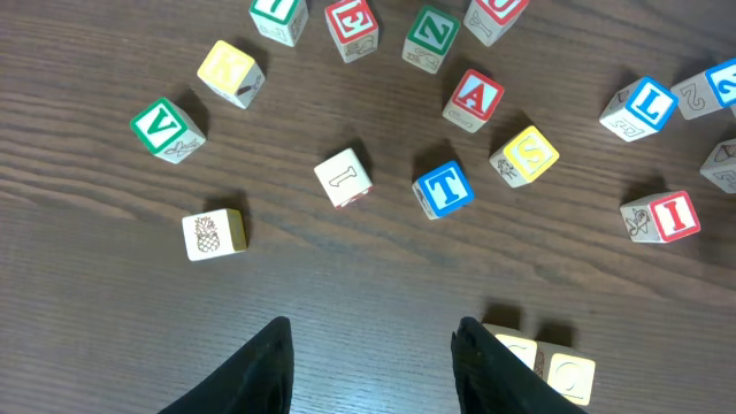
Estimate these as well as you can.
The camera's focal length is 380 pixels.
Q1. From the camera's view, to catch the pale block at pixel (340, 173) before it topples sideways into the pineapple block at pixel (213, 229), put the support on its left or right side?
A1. Left.

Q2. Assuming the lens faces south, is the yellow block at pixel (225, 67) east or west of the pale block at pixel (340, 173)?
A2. East.

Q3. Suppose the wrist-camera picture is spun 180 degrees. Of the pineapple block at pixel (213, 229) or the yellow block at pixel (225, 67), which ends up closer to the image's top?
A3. The pineapple block.

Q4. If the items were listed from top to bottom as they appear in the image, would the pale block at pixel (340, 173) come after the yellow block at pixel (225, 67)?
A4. Yes.

